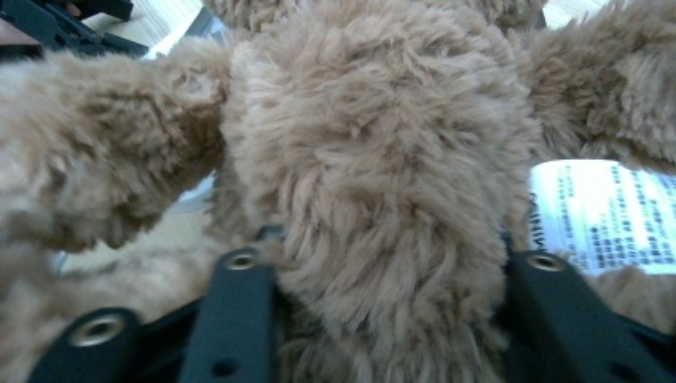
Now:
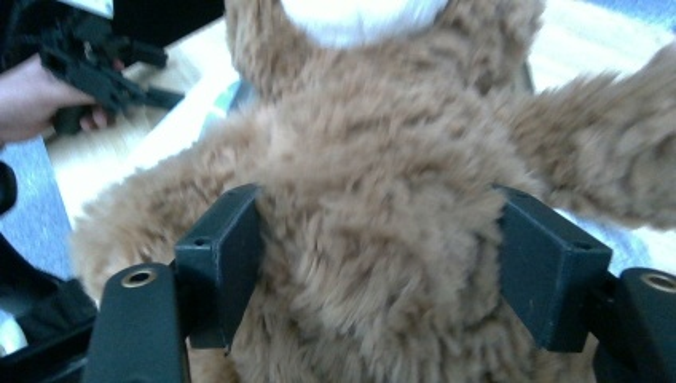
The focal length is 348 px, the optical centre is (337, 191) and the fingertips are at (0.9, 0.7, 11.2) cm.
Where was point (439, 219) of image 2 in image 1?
[436, 131]
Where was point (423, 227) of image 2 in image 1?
[419, 142]
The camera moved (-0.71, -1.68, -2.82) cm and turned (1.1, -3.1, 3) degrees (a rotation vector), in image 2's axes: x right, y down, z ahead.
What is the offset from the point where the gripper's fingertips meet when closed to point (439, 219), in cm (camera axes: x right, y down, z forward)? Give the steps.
Match in image 1: (436, 131)
Lens distortion: small
With the camera's turn undone = (436, 131) rotated by (-1.1, 3.1, -3) degrees = (453, 131)
Parallax in y = 131 - 219 = -88 px
Pixels from centre = 131 - 191 = -60 px
Depth = (focal length * move down - pixels from centre * move ahead) / parallax = (348 * (-1.68) - (-60) * (-2.82)) / (-88) = (-584.64 - 169.2) / (-88) = -753.84 / (-88) = 8.6 cm
Right of the camera = (x - centre x) * depth / focal length = (439 - 337) * 8.6 / 348 = 2.5 cm
Down from the camera = (y - centre y) * depth / focal length = (219 - 191) * 8.6 / 348 = 0.7 cm
From the fingertips = (right, down, depth) - fingertips = (2.5, 0.7, 8.6) - (0.9, 0.7, 11.2) = (1.6, 0.0, -2.6) cm
Is that point where the fingertips would close? maybe
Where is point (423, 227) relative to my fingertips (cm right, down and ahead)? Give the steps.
Match in image 1: (419, 142)
Lens distortion: small
With the camera's turn undone = (419, 142) rotated by (-1.1, 3.1, -3) degrees = (436, 143)
Parallax in y = 143 - 227 = -84 px
Pixels from centre = 143 - 191 = -48 px
Depth = (focal length * move down - pixels from centre * move ahead) / parallax = (348 * (-1.68) - (-48) * (-2.82)) / (-84) = (-584.64 - 135.36) / (-84) = -720 / (-84) = 8.6 cm
Right of the camera = (x - centre x) * depth / focal length = (423 - 337) * 8.6 / 348 = 2.1 cm
Down from the camera = (y - centre y) * depth / focal length = (227 - 191) * 8.6 / 348 = 0.9 cm
From the fingertips = (right, down, depth) - fingertips = (2.1, 0.9, 8.6) - (0.9, 0.7, 11.2) = (1.2, 0.2, -2.6) cm
Is that point where the fingertips would close? maybe
